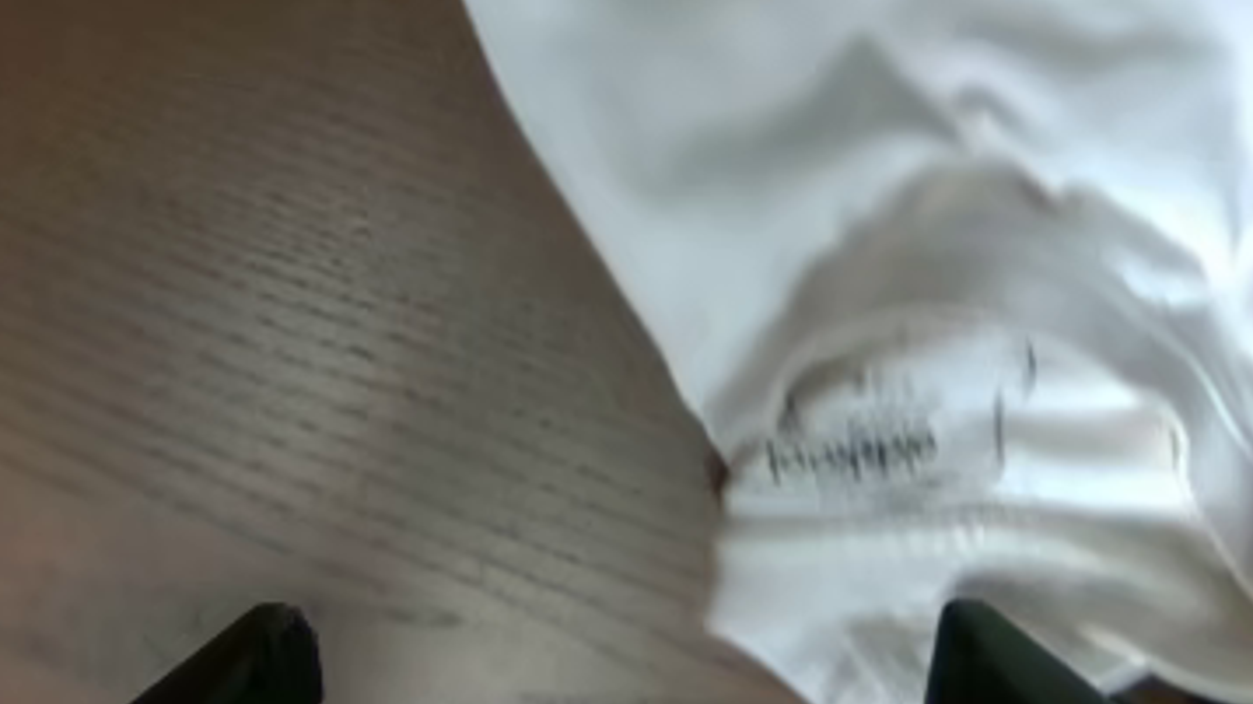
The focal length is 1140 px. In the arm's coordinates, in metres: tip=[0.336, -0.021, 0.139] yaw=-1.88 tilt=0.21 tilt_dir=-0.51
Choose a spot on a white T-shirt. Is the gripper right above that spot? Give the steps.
White T-shirt: at (1023, 92)
Going straight down, the gripper lands at: (567, 241)
Gap right in the picture ≈ 0.074 m
Gap up in the picture ≈ 0.037 m
Picture right, in the arm's axes = (cos(yaw), sin(yaw)) = (cos(-1.88), sin(-1.88)) = (-0.304, -0.953)
Picture up, in the arm's axes = (-sin(yaw), cos(yaw)) = (0.953, -0.304)
Move = gap right × picture right + gap up × picture up = 0.074 × (-0.304, -0.953) + 0.037 × (0.953, -0.304) = (0.013, -0.082) m
Goal = tip + move = (0.336, -0.021) + (0.013, -0.082) = (0.349, -0.103) m
Length of the move = √(0.013² + (-0.082)²) = 0.083 m
Lined up (within 0.02 m)? 0.083 ≥ 0.02, so no
